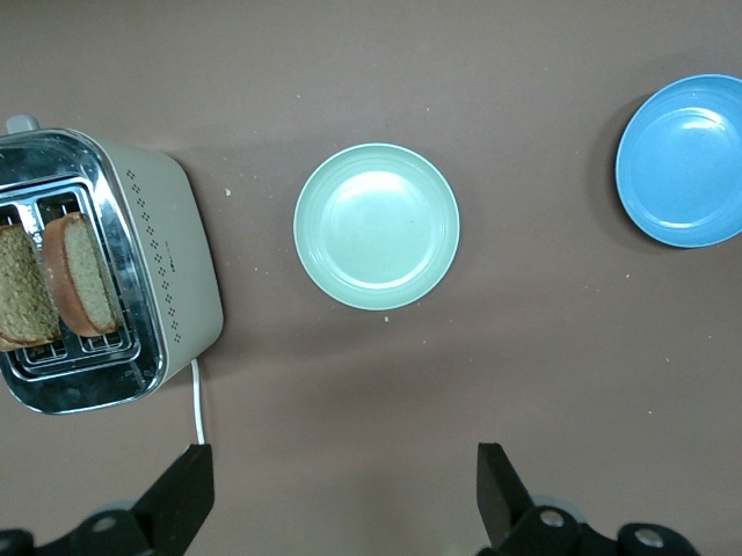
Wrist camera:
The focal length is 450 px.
**From the wrist camera's view, on which side of the gripper, right or left, could another object sit while sharing the toaster's side?**
Left.

**Scanning the gripper right-to-left across the camera view, does it line up with the toaster after or before crossing where it is now?**
After.

